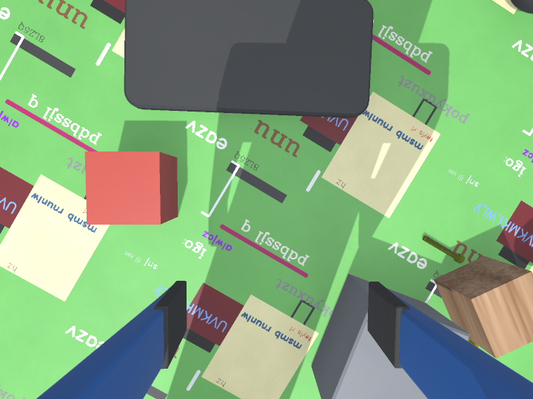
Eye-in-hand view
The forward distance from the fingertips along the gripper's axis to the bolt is 54 mm.
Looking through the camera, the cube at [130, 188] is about 176 mm away.
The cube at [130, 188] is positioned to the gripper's left.
